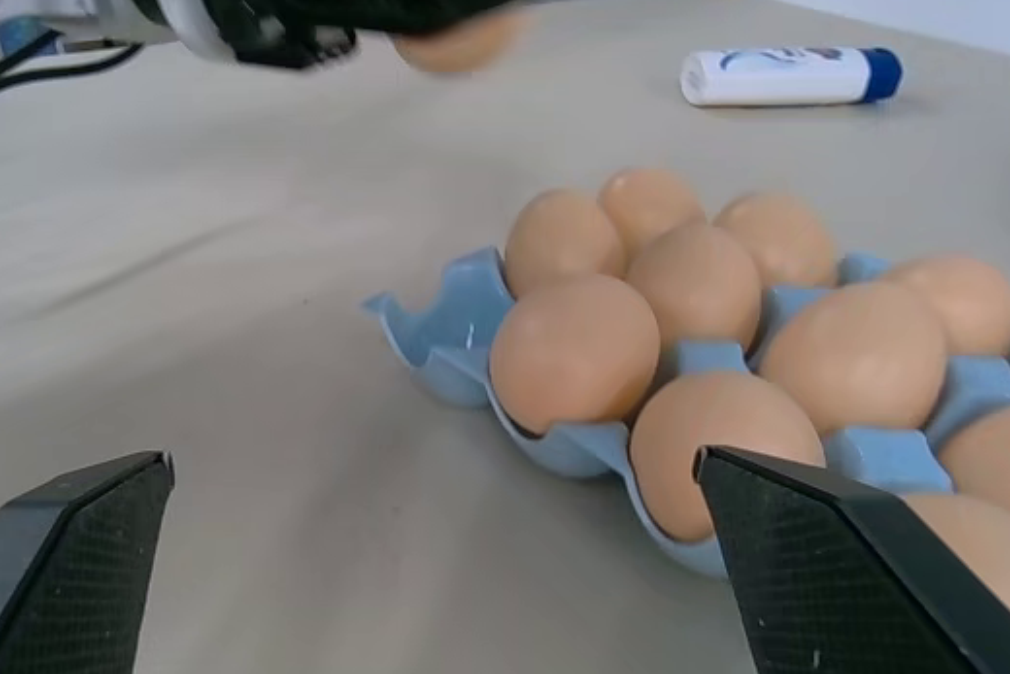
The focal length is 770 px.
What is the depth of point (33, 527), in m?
0.072
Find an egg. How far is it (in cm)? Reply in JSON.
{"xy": [709, 408], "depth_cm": 17.5}
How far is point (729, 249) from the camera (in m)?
0.227
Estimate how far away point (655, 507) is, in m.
0.174
